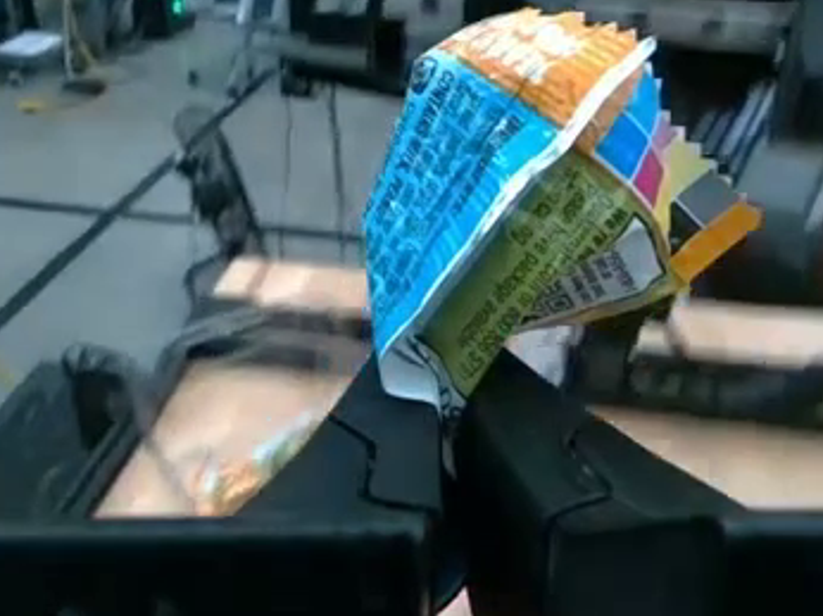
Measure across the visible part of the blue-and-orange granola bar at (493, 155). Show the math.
Physical size ≈ 3.3 cm
Opposite edges: (434, 47), (581, 317)
Apparent size = √((581 - 434)² + (317 - 47)²) = 307 px
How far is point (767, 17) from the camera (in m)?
0.204
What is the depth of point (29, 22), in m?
4.778
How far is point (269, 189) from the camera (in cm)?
297.1
